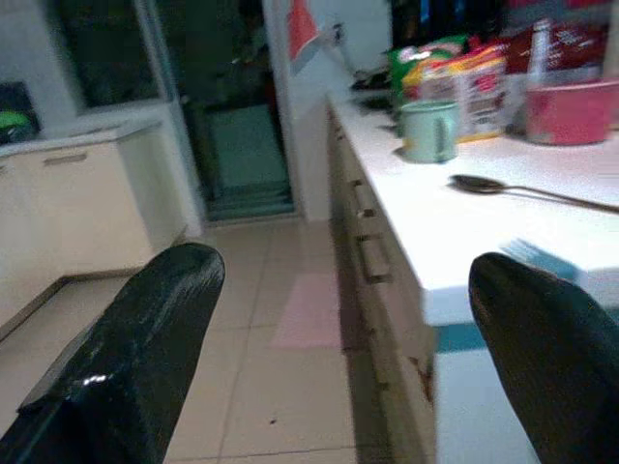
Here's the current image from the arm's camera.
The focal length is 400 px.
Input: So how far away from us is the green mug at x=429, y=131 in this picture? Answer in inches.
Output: 21.6 in, roughly.
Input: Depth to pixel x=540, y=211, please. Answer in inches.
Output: Roughly 14.5 in.
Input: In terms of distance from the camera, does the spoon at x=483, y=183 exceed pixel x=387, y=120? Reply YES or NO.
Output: NO
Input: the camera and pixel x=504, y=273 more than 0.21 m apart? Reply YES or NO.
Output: NO
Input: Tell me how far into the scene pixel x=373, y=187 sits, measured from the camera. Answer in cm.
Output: Looks like 51.1 cm.
